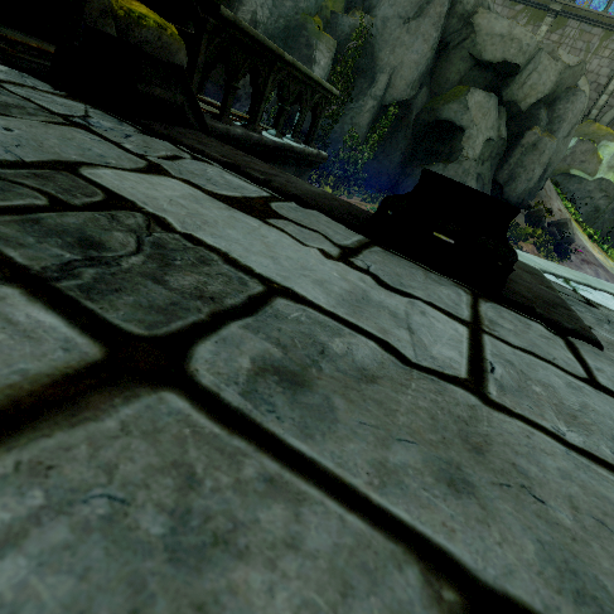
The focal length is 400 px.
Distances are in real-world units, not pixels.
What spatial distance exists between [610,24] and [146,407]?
33869mm

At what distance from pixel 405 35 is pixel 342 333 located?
1783 cm

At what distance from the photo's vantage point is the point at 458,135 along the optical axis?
16.1 m

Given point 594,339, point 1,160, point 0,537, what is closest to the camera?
point 0,537

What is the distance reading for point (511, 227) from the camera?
56.3 ft

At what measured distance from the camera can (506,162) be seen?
1818 centimetres

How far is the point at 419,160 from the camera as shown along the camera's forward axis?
17.0m

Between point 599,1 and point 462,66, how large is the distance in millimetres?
54431

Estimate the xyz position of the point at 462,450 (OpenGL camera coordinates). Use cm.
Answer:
(28, -26, -74)

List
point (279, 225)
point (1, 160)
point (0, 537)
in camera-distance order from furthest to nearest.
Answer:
point (279, 225) > point (1, 160) > point (0, 537)

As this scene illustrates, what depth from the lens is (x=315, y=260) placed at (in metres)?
1.43

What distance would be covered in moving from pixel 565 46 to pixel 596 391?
3251 centimetres

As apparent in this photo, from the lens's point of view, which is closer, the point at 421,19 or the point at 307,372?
the point at 307,372

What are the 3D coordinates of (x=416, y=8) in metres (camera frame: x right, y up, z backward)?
(3.74, 10.35, -15.48)

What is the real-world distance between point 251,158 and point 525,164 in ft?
60.4

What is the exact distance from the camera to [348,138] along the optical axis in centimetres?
1618

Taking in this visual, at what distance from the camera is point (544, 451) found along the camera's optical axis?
0.85 meters

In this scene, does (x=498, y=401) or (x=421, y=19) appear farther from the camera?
(x=421, y=19)

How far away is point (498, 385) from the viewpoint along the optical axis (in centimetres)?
108

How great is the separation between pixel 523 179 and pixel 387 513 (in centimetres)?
2040

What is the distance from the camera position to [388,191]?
1696cm

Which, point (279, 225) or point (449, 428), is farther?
point (279, 225)

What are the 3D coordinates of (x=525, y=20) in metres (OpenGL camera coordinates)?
(12.77, 16.80, -26.76)
